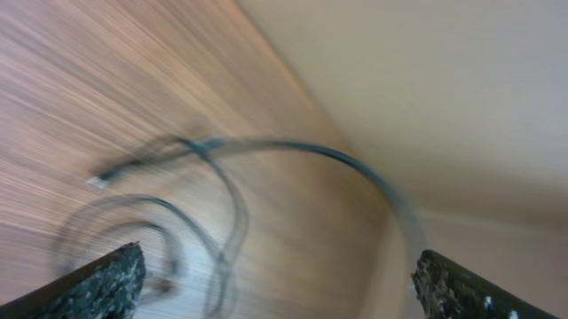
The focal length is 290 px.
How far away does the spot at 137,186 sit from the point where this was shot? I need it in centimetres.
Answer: Roughly 34.8 centimetres.
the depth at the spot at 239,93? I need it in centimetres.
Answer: Roughly 45.4 centimetres.
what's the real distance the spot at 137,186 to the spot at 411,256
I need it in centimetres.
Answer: Roughly 81.6 centimetres.
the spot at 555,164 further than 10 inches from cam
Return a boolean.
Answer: True
